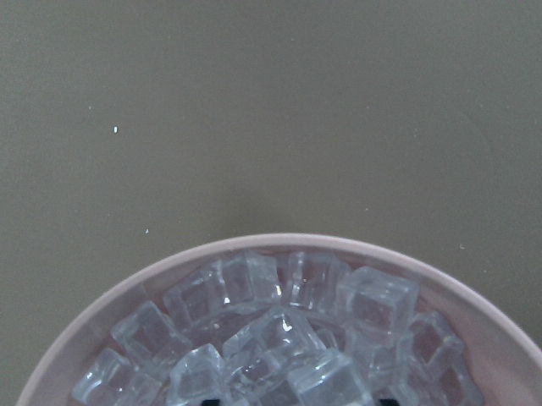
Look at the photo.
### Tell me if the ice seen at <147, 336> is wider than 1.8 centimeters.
yes

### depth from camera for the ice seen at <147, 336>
16 centimeters

